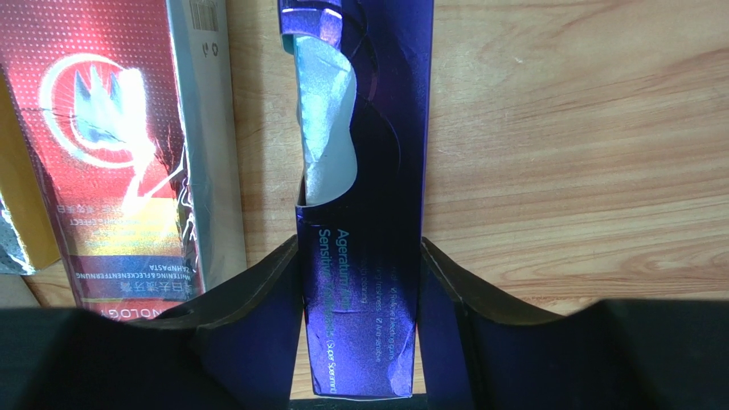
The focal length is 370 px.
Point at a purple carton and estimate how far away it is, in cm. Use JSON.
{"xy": [357, 41], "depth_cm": 9.5}
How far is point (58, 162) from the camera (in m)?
0.122
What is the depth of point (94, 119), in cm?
11.6
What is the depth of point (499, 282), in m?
0.177
